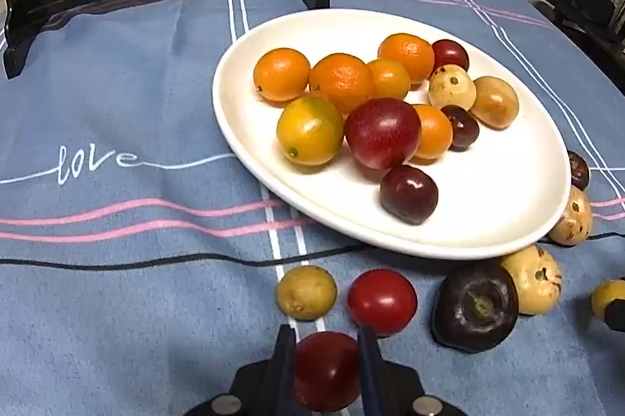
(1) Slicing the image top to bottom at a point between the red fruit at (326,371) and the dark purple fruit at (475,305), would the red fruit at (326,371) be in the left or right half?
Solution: left
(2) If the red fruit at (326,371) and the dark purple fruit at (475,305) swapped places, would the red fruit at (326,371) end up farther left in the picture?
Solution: no
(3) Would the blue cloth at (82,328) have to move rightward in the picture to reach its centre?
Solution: yes
